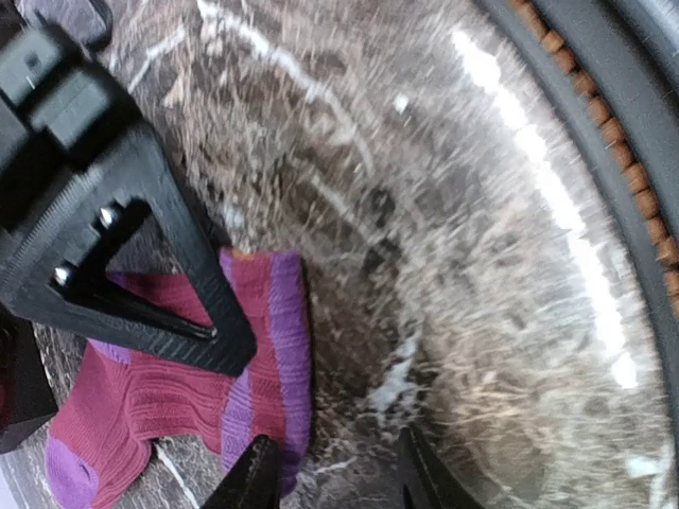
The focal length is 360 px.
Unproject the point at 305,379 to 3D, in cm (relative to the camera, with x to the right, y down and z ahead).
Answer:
(-0.8, 3.9, 11.2)

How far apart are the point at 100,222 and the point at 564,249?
0.421 feet

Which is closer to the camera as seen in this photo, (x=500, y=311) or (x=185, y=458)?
(x=500, y=311)

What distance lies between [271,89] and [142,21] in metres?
0.124

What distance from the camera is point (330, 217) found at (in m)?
0.117

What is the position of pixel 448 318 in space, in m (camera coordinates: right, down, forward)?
(0.034, 0.018, 0.102)

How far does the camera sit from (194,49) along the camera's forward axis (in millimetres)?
145

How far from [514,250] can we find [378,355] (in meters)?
0.052

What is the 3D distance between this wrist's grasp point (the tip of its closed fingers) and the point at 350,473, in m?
0.031

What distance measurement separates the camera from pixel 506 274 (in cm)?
9.5

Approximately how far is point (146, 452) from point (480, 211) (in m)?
0.184

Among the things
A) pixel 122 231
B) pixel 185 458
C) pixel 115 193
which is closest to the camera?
pixel 115 193

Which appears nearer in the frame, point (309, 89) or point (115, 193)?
point (115, 193)

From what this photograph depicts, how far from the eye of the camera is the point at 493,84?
96mm

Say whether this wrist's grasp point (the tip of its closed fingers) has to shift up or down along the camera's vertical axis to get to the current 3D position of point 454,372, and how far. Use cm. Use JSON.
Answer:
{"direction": "up", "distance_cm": 1.9}

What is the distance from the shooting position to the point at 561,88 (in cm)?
8.7

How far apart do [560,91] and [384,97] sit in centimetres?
5.7

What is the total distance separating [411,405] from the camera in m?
0.105

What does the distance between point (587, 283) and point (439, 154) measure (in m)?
0.058

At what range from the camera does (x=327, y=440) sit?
0.382 feet

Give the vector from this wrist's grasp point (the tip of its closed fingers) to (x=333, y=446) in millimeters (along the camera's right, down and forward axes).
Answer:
(-1, 13, 23)

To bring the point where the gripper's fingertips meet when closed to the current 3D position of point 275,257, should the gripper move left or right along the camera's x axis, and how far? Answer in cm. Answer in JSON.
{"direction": "left", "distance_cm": 2.0}

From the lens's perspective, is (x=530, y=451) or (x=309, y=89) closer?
(x=530, y=451)

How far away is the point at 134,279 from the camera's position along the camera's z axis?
0.142m

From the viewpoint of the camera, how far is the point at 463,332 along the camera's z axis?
3.94 inches

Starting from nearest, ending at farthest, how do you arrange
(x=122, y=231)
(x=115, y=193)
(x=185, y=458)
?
(x=115, y=193) → (x=122, y=231) → (x=185, y=458)

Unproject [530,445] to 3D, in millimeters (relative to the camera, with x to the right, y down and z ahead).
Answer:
(62, 58, 90)
